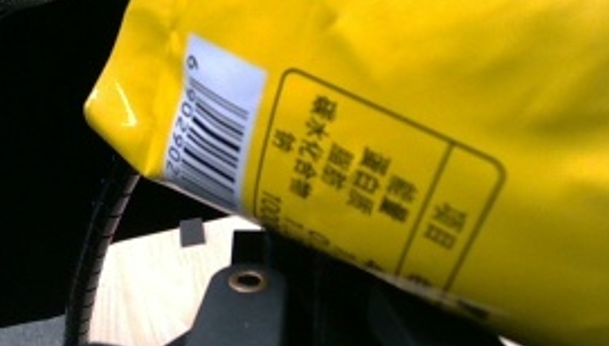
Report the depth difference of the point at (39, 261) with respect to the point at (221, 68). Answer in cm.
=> ~91.4 centimetres
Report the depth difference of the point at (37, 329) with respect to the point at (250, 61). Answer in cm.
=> ~122.7 centimetres
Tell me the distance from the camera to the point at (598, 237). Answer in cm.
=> ~5.0 centimetres
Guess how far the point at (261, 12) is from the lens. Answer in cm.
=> ~5.9 centimetres
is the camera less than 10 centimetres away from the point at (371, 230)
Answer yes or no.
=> yes
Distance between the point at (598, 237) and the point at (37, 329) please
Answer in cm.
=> ~152.0 centimetres
